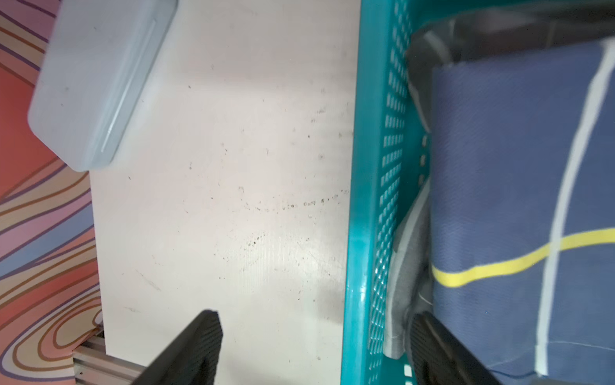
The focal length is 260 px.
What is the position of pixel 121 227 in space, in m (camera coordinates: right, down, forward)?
(-0.218, 0.038, 0.315)

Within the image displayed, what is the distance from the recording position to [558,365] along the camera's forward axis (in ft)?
0.545

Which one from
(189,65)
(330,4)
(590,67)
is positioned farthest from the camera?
(189,65)

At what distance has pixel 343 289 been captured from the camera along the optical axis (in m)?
0.262

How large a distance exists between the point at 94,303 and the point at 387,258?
43.1 cm

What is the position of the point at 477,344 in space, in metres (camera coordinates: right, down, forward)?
(0.107, 0.089, 0.166)

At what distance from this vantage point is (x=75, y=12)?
0.239 meters

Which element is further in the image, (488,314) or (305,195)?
(305,195)

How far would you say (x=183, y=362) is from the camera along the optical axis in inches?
3.03

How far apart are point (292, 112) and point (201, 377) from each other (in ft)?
0.642

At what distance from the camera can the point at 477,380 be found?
0.065 metres

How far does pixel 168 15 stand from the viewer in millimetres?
238

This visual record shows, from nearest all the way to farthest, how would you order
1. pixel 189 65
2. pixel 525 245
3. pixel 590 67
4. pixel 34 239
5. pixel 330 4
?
pixel 590 67, pixel 525 245, pixel 330 4, pixel 189 65, pixel 34 239

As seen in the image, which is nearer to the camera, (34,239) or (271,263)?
(271,263)

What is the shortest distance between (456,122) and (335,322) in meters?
0.217

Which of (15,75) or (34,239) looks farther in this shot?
(34,239)

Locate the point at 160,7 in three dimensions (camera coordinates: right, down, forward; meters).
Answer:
(-0.131, -0.154, 0.228)

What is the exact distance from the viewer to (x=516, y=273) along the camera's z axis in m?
0.151

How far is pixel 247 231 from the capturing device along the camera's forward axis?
0.275 meters

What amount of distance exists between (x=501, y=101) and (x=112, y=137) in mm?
333

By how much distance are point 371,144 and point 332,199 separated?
123 mm

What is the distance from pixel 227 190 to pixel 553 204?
25.1 cm

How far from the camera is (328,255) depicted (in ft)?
0.847
